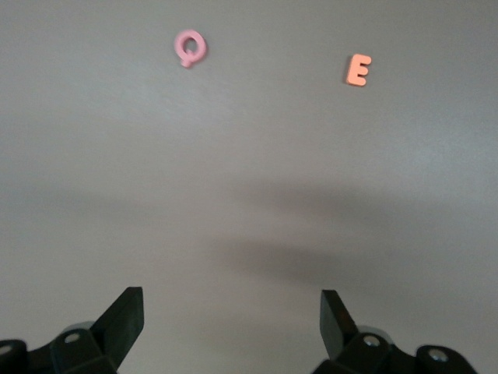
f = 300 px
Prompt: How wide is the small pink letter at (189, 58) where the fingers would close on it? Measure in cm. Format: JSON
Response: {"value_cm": 3.4}

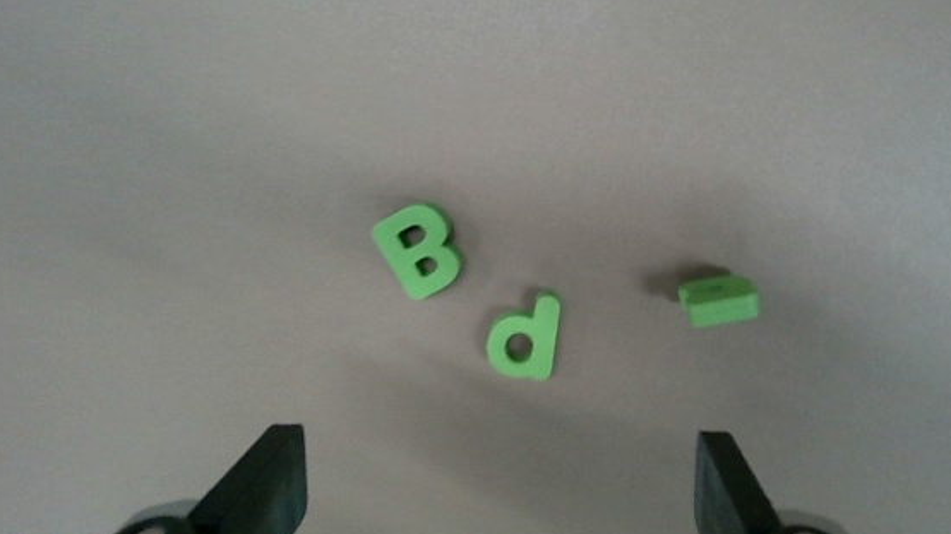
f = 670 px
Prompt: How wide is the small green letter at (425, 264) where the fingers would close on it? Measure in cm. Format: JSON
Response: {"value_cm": 2.4}

